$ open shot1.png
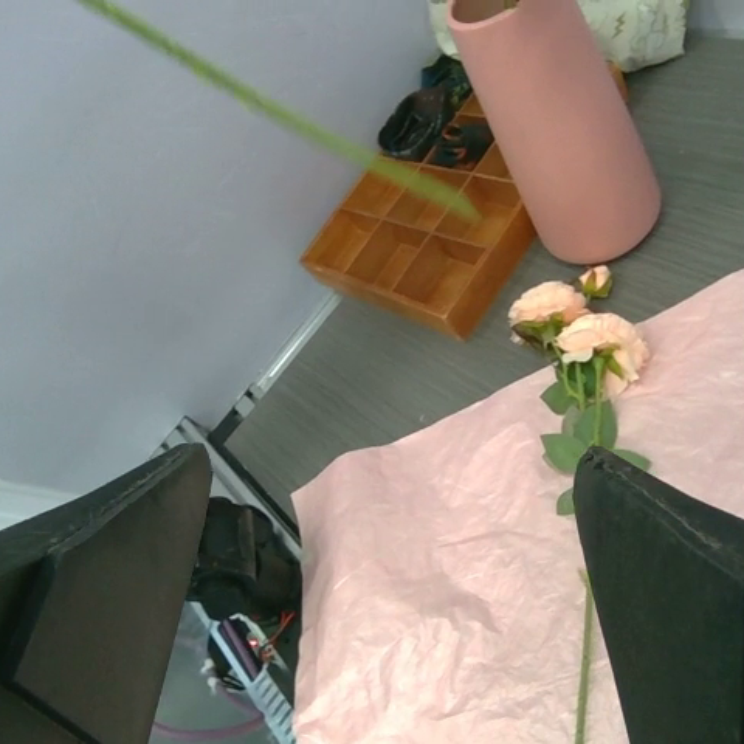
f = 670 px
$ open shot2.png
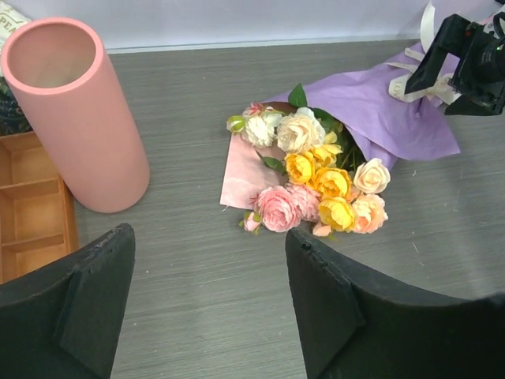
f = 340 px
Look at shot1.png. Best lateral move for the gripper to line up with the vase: right.
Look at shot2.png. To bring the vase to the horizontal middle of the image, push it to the right.
